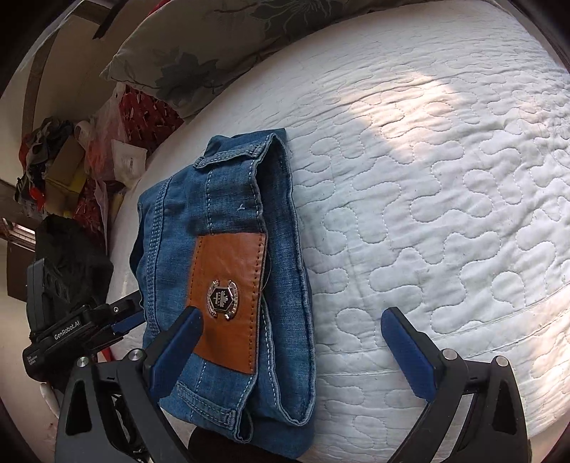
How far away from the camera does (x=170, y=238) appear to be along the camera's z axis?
141mm

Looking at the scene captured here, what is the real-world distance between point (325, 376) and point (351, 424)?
4.0cm

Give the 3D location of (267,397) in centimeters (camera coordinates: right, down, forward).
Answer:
(-1.2, 7.9, 9.3)

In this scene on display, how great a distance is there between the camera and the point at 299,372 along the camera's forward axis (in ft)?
0.335

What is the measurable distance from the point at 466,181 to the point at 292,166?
0.129m

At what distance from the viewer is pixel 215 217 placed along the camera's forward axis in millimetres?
127

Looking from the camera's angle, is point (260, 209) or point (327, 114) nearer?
point (260, 209)

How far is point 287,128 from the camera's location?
0.188 m

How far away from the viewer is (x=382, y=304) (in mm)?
110

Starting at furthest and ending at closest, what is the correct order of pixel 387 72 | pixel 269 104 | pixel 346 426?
pixel 269 104 → pixel 387 72 → pixel 346 426

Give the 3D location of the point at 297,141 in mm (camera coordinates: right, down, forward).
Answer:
(6, -88, 174)

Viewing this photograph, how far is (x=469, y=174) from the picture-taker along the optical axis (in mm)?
94

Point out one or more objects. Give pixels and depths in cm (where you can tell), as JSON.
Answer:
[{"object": "mattress", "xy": [445, 213], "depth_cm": 10.0}, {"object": "dark garment", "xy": [68, 256]}]

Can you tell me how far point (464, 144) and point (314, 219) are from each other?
0.118 m

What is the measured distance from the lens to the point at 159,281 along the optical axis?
137mm

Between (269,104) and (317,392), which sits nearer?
(317,392)

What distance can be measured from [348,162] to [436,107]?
8.4cm

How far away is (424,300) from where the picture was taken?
0.099 meters
